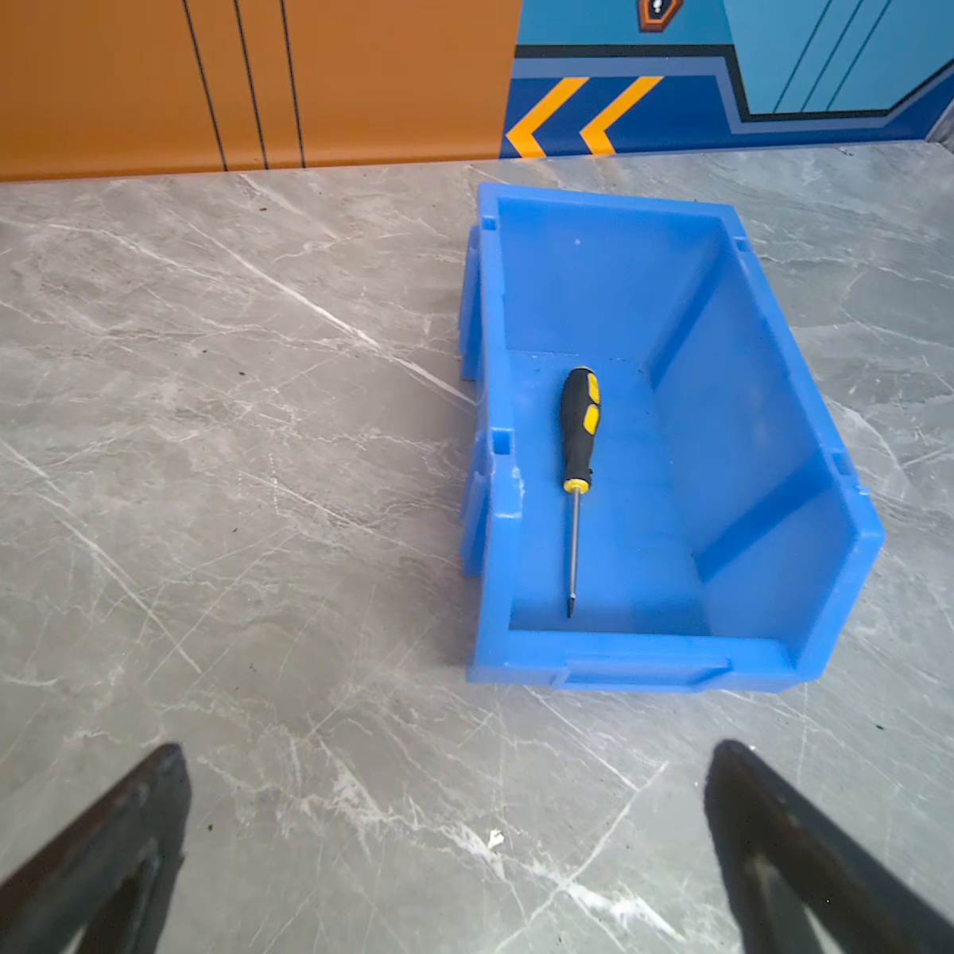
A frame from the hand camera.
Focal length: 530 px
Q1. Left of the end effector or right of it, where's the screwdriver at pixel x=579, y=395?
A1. Right.

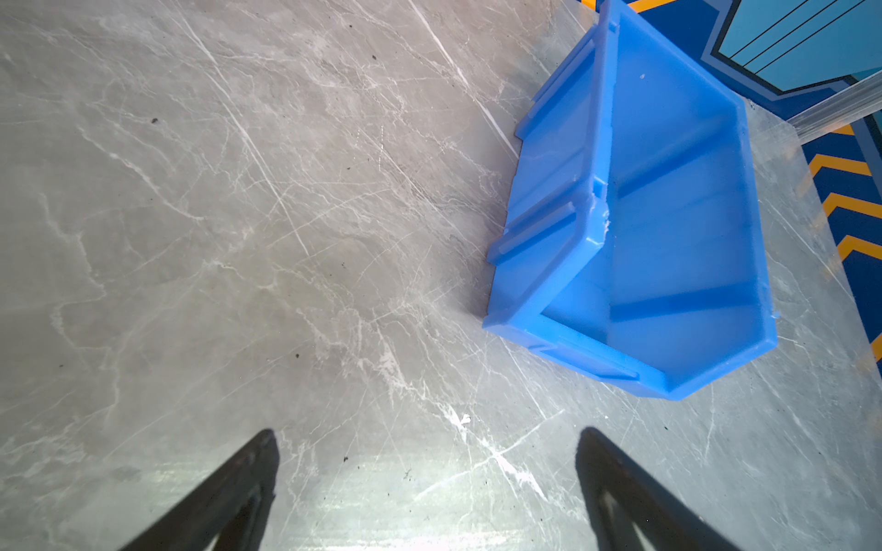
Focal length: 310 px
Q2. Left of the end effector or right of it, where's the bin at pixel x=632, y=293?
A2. Right.

